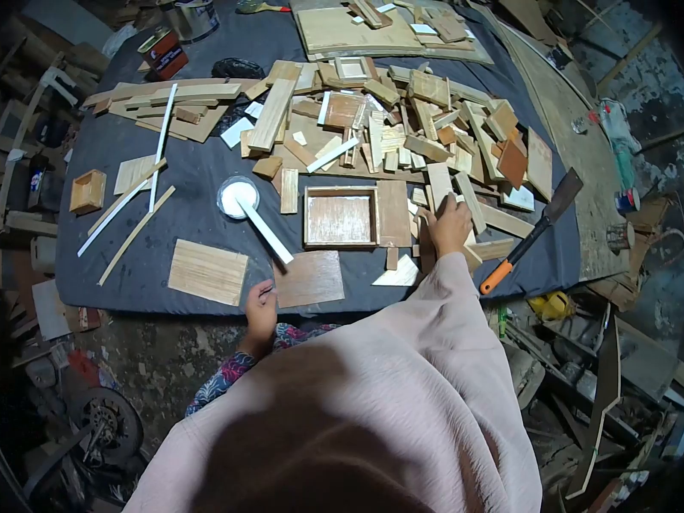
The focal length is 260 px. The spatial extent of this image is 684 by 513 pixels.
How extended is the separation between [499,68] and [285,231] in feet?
3.126

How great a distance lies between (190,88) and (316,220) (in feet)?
1.733

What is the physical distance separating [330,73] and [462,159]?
0.395 meters

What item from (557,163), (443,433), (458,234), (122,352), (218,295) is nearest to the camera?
(443,433)

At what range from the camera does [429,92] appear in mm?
507

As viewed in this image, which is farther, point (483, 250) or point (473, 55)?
point (473, 55)

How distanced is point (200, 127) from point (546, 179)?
0.990 meters

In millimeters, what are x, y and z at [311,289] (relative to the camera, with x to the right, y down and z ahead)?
(-66, 71, 561)

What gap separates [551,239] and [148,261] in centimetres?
111.5

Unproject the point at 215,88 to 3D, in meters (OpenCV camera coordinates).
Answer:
(-0.333, -0.451, 0.534)

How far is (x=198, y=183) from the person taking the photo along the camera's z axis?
0.559 metres

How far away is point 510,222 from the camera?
2.001 feet

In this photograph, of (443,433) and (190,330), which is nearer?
(443,433)

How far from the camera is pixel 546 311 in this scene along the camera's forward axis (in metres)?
1.243

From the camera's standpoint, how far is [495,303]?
1.329 meters

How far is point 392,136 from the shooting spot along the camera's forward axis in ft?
1.815

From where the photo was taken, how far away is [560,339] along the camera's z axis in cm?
110.7

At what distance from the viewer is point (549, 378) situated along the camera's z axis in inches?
46.31

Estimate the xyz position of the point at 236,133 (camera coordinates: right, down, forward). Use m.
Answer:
(-0.259, -0.306, 0.559)

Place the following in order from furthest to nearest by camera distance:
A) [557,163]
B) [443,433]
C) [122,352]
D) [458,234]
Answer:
[122,352] → [557,163] → [458,234] → [443,433]

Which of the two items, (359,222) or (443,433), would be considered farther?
(359,222)

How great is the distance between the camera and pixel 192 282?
0.530 meters

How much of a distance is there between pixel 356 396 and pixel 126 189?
747 millimetres
